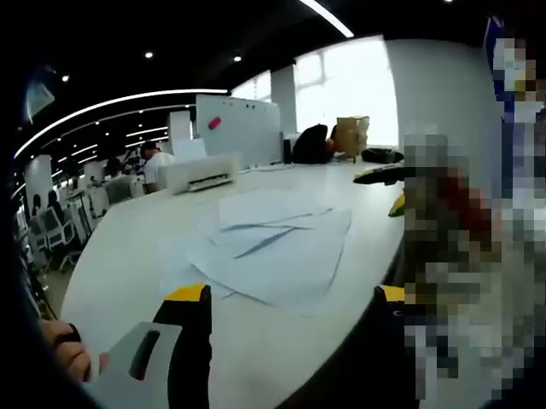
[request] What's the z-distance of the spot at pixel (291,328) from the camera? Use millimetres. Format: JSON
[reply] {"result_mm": 145}
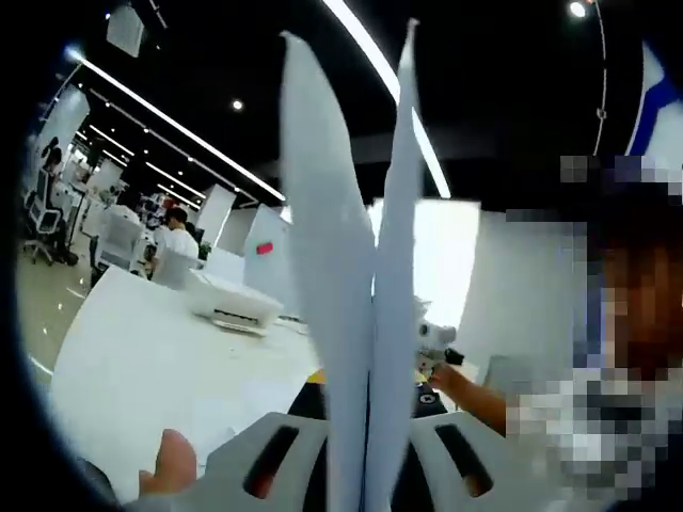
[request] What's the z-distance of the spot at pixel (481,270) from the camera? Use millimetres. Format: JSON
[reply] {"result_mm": 2431}
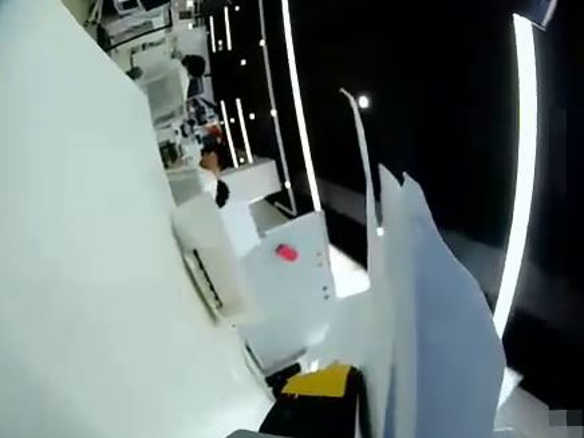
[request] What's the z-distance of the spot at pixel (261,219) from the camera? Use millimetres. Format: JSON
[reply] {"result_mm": 5741}
